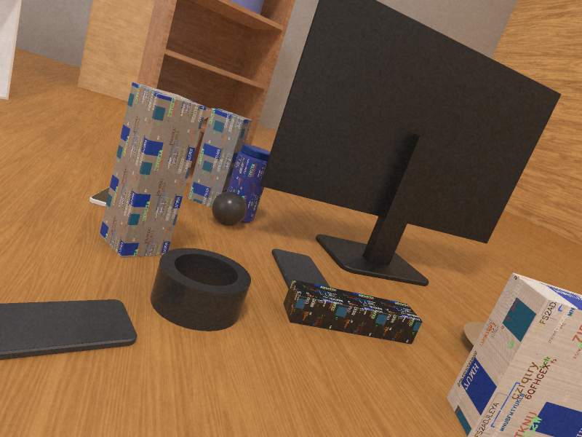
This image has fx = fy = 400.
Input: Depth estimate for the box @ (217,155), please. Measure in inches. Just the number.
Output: 33
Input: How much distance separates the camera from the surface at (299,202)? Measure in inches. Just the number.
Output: 47
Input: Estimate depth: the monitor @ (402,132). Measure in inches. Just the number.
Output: 31
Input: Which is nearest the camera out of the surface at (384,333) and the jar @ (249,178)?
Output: surface at (384,333)
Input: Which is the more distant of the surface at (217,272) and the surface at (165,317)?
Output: surface at (217,272)
